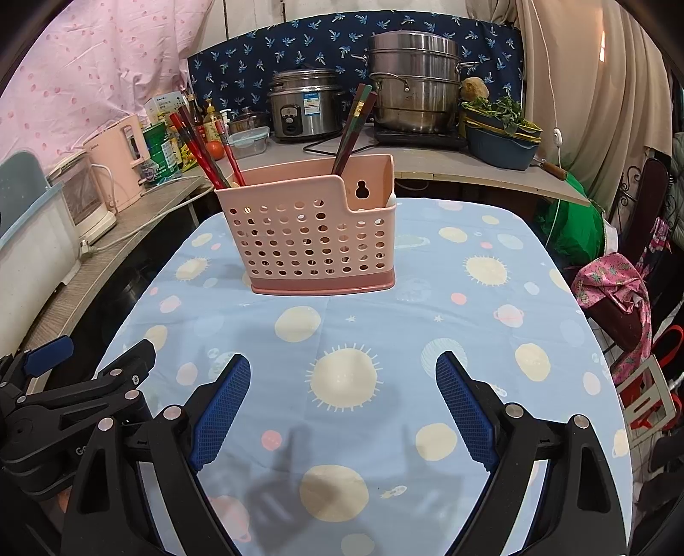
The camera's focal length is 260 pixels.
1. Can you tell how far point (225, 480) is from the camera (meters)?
approx. 0.167 m
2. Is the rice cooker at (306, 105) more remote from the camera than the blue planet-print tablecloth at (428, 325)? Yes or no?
yes
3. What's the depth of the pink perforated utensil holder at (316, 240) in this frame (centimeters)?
approx. 27.0 cm
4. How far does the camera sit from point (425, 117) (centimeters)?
approx. 61.1 cm
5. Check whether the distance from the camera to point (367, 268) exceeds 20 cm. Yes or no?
yes
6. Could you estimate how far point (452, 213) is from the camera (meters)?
approx. 0.443 m
